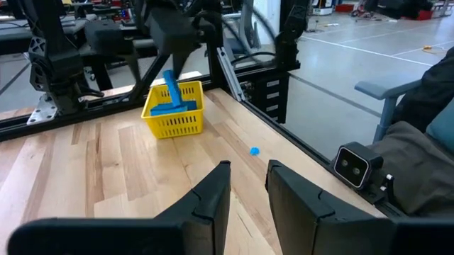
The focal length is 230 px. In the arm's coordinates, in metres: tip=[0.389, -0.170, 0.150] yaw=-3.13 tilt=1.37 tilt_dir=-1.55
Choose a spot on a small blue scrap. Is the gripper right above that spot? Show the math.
Small blue scrap: pixel (255, 150)
Spot straight below the gripper: below the picture
Gap right in the picture ≈ 0.024 m
Gap up in the picture ≈ 0.227 m
Picture right, in the arm's axes = (cos(yaw), sin(yaw)) = (cos(-3.13), sin(-3.13)) = (-1.000, -0.012)
Picture up, in the arm's axes = (-sin(yaw), cos(yaw)) = (0.012, -1.000)
Move = gap right × picture right + gap up × picture up = 0.024 × (-1.000, -0.012) + 0.227 × (0.012, -1.000) = (-0.021, -0.227) m
Target = tip + move = (0.389, -0.170) + (-0.021, -0.227) = (0.368, -0.397) m
Length of the move = √((-0.021)² + (-0.227)²) = 0.228 m
Lined up (within 0.02 m)? 0.228 ≥ 0.02, so no
